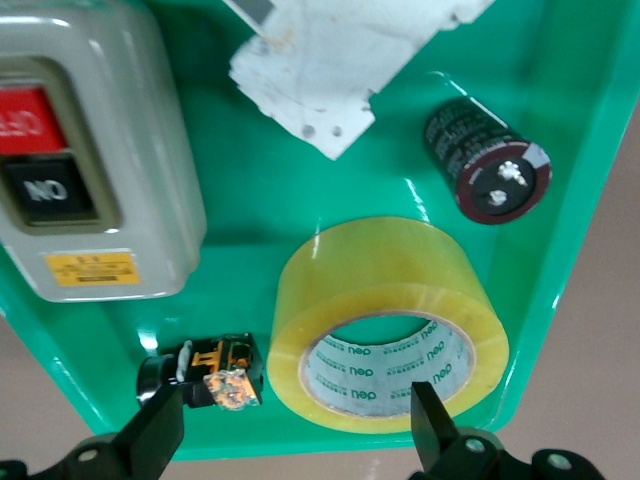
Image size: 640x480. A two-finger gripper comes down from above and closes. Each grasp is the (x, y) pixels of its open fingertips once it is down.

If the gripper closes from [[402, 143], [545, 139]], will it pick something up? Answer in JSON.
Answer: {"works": true}

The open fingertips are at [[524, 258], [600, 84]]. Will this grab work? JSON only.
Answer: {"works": false, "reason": "misses"}

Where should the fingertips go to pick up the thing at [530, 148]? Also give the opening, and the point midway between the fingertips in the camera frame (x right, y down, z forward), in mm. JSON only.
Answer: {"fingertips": [[416, 194], [536, 98]], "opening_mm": 53, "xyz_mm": [56, -36, 145]}

